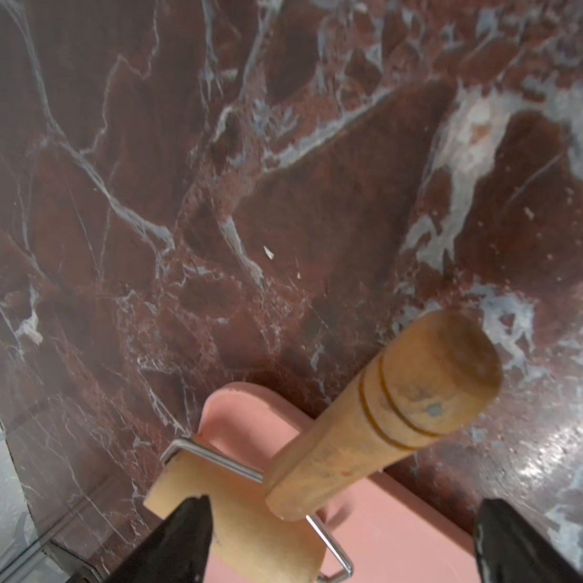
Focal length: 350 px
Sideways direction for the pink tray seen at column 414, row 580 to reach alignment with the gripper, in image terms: left.
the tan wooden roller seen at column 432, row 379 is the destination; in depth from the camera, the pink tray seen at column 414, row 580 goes closer
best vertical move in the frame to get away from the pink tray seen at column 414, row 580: up
